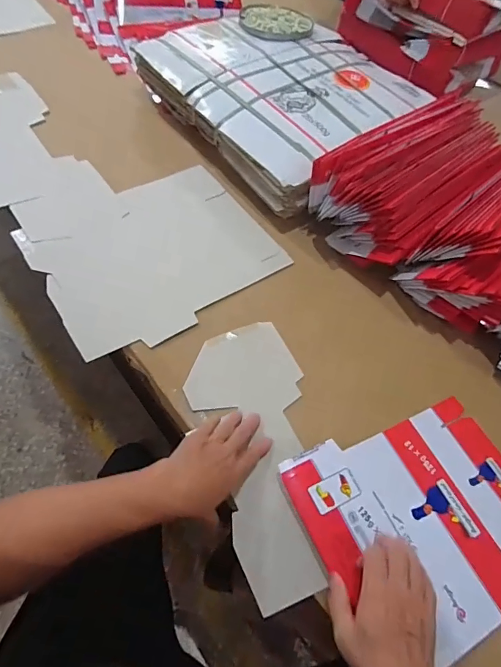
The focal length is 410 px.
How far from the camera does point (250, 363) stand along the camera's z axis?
24.08 inches

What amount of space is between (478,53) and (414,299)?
0.83 m

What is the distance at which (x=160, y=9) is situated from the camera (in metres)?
1.12

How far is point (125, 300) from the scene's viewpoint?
2.572ft

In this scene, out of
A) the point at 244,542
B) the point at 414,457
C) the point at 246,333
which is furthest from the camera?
the point at 246,333

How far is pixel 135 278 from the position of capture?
78.6 cm

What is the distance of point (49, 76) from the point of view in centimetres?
104.7

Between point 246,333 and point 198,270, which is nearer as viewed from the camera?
point 246,333

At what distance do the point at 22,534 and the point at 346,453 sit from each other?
36.4 centimetres

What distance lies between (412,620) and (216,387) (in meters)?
0.34

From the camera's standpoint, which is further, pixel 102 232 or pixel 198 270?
pixel 198 270

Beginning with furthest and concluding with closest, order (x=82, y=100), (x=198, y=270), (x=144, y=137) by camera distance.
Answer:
(x=82, y=100), (x=144, y=137), (x=198, y=270)

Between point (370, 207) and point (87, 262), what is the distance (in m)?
0.48

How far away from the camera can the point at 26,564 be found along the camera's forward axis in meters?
0.34

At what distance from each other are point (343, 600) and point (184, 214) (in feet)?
2.18

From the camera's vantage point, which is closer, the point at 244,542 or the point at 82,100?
the point at 244,542

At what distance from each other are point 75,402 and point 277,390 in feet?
3.01

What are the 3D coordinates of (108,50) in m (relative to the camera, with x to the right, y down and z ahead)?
(-0.354, -0.703, 1.028)

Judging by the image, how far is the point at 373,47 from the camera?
3.424ft

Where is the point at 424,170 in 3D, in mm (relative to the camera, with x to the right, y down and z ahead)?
(282, -265, 669)

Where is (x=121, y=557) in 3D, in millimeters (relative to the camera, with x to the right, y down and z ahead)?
(-172, 300, 553)

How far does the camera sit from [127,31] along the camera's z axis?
3.497 ft

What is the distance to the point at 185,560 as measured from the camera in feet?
3.39
